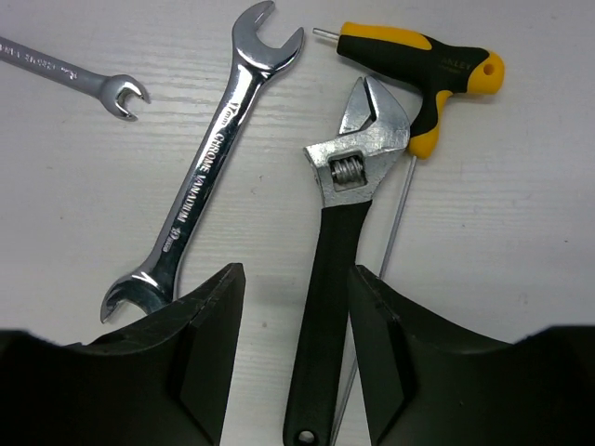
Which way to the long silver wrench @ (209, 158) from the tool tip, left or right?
Should be left.
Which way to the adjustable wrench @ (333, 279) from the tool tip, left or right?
Should be right.
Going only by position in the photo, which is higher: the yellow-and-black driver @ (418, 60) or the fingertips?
In the photo, the yellow-and-black driver @ (418, 60) appears higher than the fingertips.
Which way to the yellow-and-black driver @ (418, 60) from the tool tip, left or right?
Should be right.
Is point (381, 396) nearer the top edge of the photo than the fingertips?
No.
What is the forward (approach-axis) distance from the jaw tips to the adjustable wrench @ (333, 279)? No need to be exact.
About 13 mm along the axis.
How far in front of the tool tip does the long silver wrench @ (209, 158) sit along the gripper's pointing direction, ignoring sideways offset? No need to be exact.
58 mm ahead.
